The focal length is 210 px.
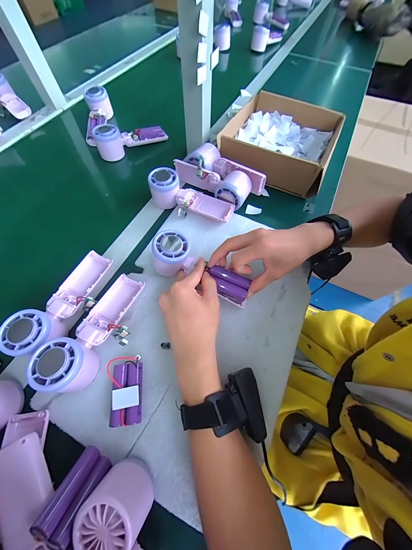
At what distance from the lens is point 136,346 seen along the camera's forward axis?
0.956ft

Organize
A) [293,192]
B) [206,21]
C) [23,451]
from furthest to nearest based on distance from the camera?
[293,192] > [206,21] > [23,451]

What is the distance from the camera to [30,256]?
2.356ft

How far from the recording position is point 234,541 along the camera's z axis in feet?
0.559

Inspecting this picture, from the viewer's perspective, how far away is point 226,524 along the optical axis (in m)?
0.177

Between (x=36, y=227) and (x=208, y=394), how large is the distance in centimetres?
80.4

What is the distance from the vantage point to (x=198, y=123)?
413 millimetres

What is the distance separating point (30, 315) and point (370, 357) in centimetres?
42.9

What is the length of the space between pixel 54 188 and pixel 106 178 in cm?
16.5

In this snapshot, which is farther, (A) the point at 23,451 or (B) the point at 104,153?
(B) the point at 104,153

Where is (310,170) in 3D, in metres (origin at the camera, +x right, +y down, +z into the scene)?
(0.193, -0.193, 0.385)

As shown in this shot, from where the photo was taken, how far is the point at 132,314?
0.314m

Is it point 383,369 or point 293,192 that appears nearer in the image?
point 383,369

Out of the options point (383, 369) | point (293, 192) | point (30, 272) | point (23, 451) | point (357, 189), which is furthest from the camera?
point (357, 189)

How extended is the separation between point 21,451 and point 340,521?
47.8 centimetres

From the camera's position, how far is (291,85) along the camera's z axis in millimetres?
823

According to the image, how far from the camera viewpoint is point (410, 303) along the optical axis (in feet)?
0.855

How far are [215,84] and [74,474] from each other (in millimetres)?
1200

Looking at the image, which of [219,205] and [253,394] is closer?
[253,394]

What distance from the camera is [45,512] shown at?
18.5cm

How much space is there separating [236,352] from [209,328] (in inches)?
3.07

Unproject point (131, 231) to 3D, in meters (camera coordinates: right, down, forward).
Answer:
(-0.139, -0.082, 0.392)

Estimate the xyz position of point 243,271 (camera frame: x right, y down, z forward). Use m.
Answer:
(0.051, -0.004, 0.288)
